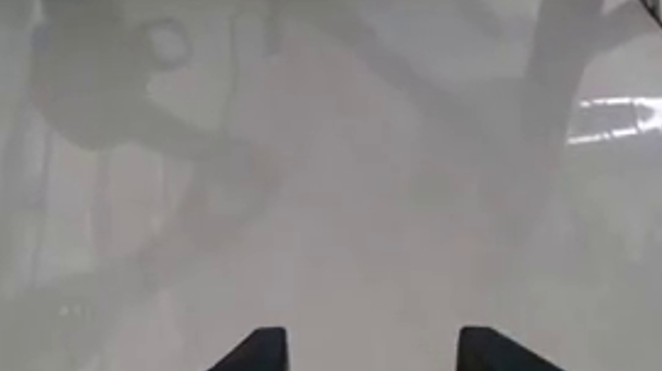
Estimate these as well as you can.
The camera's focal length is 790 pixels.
From the viewpoint of this photo, the surface at column 177, row 247 is 34 centimeters away.
The picture puts the surface at column 269, row 35 at a depth of 46 centimeters.
A string stretched from the surface at column 125, row 316 to the surface at column 575, row 338 would measure 18 centimeters.
The distance from the surface at column 594, row 54 to the surface at column 177, row 247 is 27 centimeters.
Between the surface at column 572, row 367 and the surface at column 594, row 54, the object deeper in the scene is the surface at column 594, row 54.
Looking at the surface at column 169, row 103 and the surface at column 575, row 338, what sits nearer the lens is the surface at column 575, row 338.
Measured from the camera, the surface at column 125, row 316 is 31 centimeters away.
